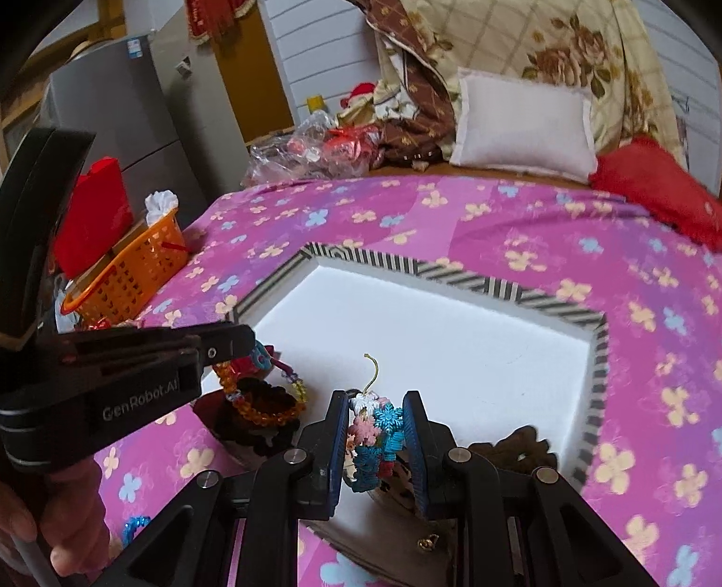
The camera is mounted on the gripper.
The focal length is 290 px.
> Quick one: depth of pixel column 285, row 99?
A) 100.9 cm
B) 142.3 cm
A)
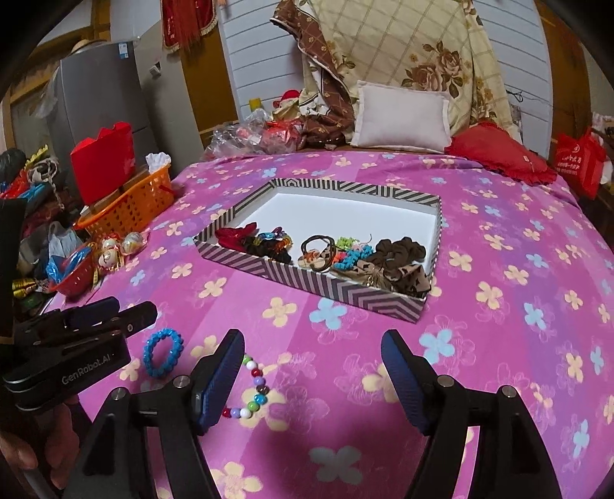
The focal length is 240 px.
> Quick one: depth of the brown scrunchie seen at column 401, row 250?
A) 15.3 cm
B) 24.9 cm
B)
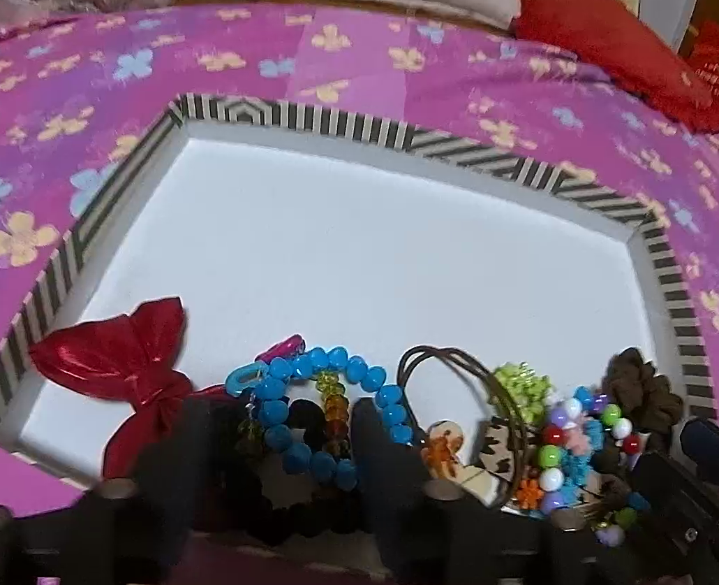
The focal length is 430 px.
> Quick one: depth of the brown scrunchie seen at column 639, row 396?
A) 17.3 cm
B) 37.8 cm
C) 83.0 cm
A)
